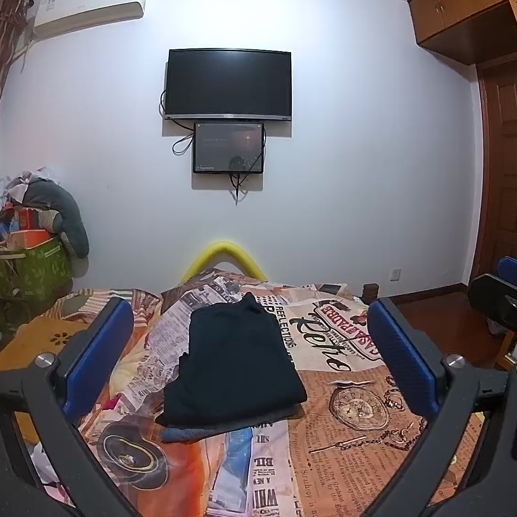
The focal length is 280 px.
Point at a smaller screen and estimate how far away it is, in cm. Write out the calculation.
Position in the image: (228, 147)
Edge pixels: (191, 145), (264, 150)
Size in the image = sqrt((264 - 191)^2 + (150 - 145)^2) = 73 px
Actual size ≈ 41.0 cm
Depth = focal length * actual size / size in the image = 280 * 41.0 / 73 = 157.3 cm
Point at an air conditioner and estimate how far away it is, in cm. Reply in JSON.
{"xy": [90, 6], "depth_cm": 120.1}
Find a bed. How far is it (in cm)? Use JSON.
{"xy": [346, 389], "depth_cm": 49.0}
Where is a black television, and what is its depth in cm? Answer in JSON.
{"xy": [228, 84], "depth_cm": 148.2}
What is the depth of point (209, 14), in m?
1.445
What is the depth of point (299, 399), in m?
0.403
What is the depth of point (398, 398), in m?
0.452
